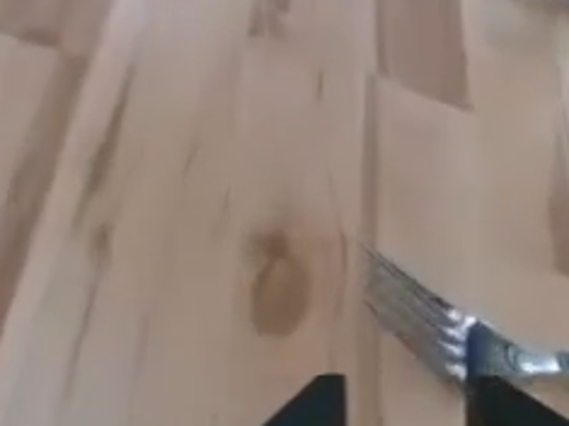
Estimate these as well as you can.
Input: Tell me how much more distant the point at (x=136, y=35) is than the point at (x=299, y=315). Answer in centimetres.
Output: 3.9
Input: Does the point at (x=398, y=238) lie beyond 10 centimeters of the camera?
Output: Yep.
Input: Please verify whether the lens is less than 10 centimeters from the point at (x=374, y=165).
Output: Nope.
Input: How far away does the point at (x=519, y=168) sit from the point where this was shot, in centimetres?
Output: 28.9
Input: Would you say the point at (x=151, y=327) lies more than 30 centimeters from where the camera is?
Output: Nope.
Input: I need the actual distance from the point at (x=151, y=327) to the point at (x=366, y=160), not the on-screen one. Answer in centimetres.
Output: 9.9
